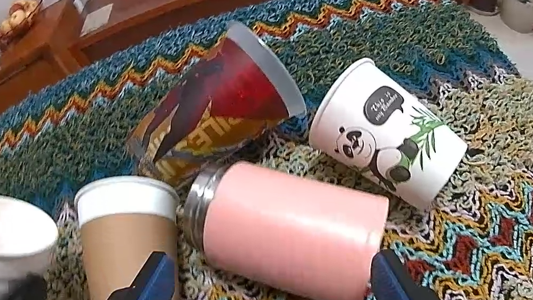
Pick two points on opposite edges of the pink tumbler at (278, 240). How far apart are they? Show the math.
Physical size ≈ 6.1 cm
Edges: (267, 286), (295, 175)
Size in the image = √((295 - 267)² + (286 - 175)²) = 114 px
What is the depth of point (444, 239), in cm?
19.6
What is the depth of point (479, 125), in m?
0.236
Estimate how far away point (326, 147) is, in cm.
20.5
